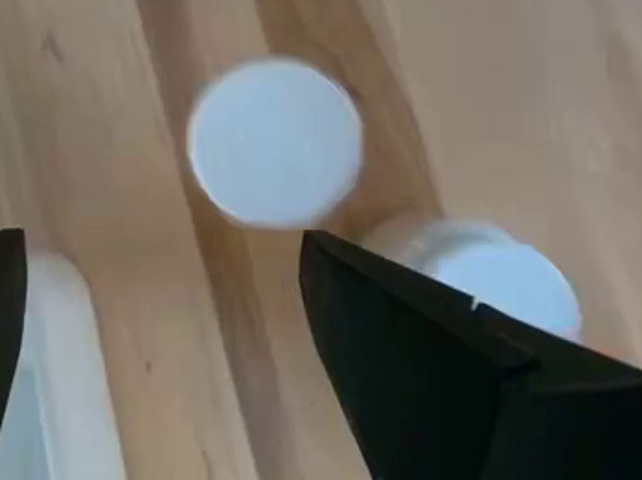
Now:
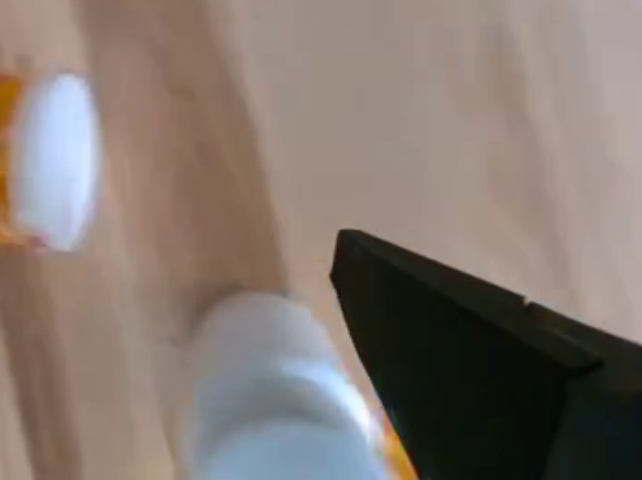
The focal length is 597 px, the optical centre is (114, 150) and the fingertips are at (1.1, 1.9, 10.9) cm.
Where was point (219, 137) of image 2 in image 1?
[384, 121]
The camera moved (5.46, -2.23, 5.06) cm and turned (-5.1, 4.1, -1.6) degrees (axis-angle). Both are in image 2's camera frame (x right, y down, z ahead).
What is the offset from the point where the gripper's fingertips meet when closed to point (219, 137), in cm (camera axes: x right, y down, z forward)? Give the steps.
Same point in image 1: (384, 121)
Lens distortion: small
Corrected for the turn = (384, 121) rotated by (5.1, -4.1, 1.6) degrees = (337, 76)
Parallax in x = 337 - 219 = 118 px
Pixels from centre = 337 - 114 = 223 px
Depth = (focal length · move right - pixels from centre · move ahead) / parallax = (597 · 5.46 - 223 · 5.06) / 118 = (3259.62 - 1128.38) / 118 = 2131.24 / 118 = 18.1 cm
Right of the camera = (x - centre x) · depth / focal length = (219 - 114) · 18.1 / 597 = 3.2 cm
Down from the camera = (y - centre y) · depth / focal length = (137 - 150) · 18.1 / 597 = -0.4 cm
From the fingertips = (right, down, depth) - fingertips = (3.2, -0.4, 18.1) - (1.1, 1.9, 10.9) = (2.1, -2.3, 7.2) cm
Between the fingers? no
